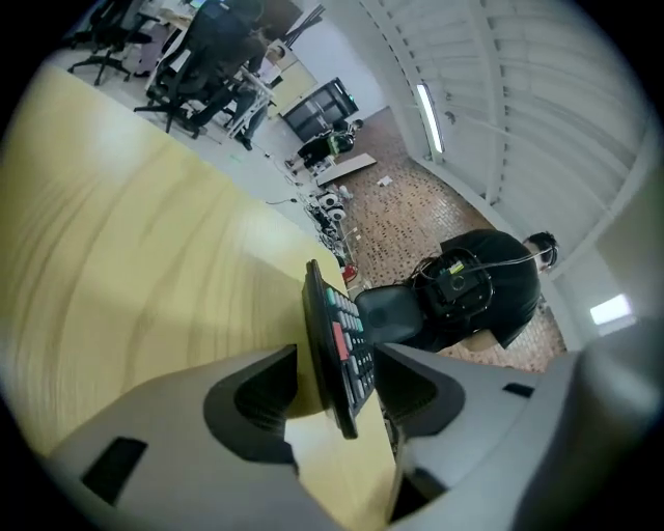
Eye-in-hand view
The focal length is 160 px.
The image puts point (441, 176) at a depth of 2.51 m.
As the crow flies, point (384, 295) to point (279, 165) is 2.71 m.
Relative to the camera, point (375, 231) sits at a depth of 2.91 m.
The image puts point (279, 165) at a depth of 2.26 m.
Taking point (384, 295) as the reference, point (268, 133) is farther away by 1.90 m.
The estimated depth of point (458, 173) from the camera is 2.37 m.
